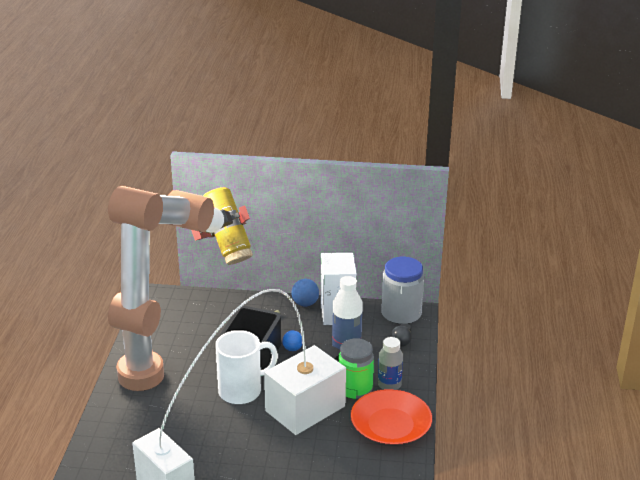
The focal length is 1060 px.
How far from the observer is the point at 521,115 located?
492.6cm

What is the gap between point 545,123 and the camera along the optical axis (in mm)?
4855

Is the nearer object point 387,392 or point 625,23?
point 387,392

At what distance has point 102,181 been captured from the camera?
14.324 ft

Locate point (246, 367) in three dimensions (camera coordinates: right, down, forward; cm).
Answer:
(-13.0, 22.6, 187.9)

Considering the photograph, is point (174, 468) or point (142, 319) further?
point (142, 319)

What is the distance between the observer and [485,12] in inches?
205.63

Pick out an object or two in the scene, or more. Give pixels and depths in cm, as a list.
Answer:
- bottle [390,365]: 192.1 cm

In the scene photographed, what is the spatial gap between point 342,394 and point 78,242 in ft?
7.528

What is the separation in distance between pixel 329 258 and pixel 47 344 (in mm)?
1641

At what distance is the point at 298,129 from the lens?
4.787 metres

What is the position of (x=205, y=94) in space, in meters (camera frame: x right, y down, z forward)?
(-0.551, -0.700, 5.103)

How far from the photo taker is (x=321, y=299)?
2.169 metres

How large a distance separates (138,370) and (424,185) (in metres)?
0.852

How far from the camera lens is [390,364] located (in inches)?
75.56

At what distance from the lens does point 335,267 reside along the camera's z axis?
2077 mm

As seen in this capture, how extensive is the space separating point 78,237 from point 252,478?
94.80 inches

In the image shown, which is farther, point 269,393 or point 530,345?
point 530,345
